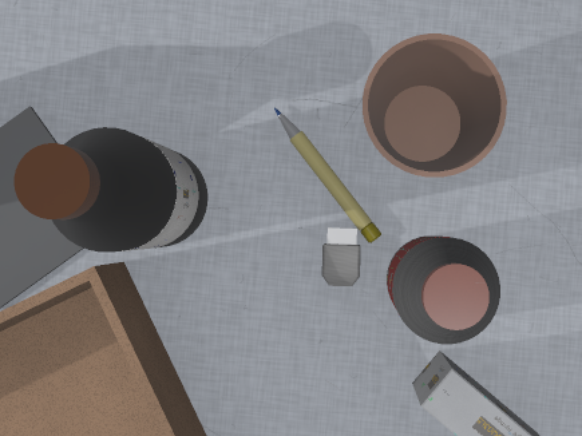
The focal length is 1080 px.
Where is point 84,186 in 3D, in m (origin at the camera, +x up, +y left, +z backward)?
(0.012, 0.081, -0.425)

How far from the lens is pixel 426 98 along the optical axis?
644 mm

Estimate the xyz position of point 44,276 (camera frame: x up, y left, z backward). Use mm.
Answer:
(-35, 149, -658)

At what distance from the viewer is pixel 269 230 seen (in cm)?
65.2

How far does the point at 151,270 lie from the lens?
65.6 cm

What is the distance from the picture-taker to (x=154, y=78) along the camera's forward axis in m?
0.657

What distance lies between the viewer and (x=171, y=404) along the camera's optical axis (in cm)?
60.5

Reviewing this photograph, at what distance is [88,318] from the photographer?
2.150 feet

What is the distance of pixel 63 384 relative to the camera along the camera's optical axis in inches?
25.81

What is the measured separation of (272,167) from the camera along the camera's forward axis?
25.69 inches

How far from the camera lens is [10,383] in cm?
65.8

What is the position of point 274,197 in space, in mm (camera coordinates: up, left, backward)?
(13, 10, -652)
